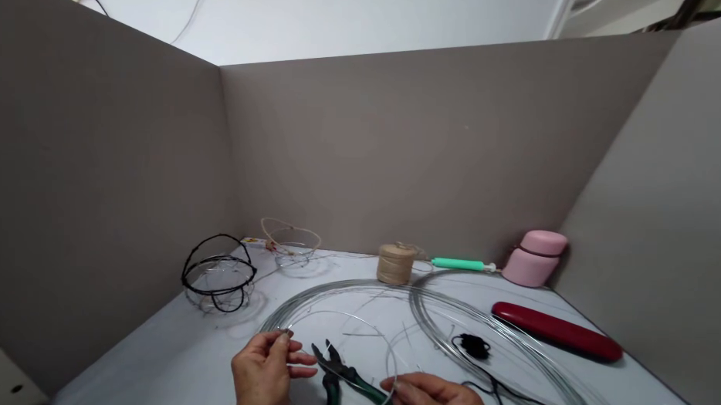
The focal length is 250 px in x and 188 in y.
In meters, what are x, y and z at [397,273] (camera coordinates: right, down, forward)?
(0.075, 0.210, 0.560)

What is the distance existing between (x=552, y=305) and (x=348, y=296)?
41.5 centimetres

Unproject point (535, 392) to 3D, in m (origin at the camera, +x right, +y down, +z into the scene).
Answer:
(0.232, 0.347, 0.372)

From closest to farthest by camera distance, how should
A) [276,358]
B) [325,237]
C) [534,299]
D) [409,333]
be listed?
[276,358] < [409,333] < [534,299] < [325,237]

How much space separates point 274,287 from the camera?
0.506 meters

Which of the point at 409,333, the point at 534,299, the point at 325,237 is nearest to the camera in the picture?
the point at 409,333

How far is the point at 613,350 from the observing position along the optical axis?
0.465 metres

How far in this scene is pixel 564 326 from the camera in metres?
0.502

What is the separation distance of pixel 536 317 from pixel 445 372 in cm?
24.5

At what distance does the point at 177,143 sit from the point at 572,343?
3.380ft

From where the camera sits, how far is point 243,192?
2.274ft

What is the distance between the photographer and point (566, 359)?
44.3 centimetres

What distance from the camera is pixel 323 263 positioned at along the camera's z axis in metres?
0.645

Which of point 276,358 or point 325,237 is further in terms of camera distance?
point 325,237

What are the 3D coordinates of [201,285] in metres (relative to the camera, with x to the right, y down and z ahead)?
(-0.357, 0.249, 0.469)

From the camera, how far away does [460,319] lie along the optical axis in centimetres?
49.4

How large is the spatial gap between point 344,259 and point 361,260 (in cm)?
4.8

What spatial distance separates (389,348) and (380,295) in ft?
0.486

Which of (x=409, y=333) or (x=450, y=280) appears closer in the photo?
(x=409, y=333)

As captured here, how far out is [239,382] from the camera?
0.685 feet

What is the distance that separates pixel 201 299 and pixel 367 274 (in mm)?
387

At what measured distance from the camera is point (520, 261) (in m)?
0.664

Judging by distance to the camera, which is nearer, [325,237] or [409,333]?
[409,333]
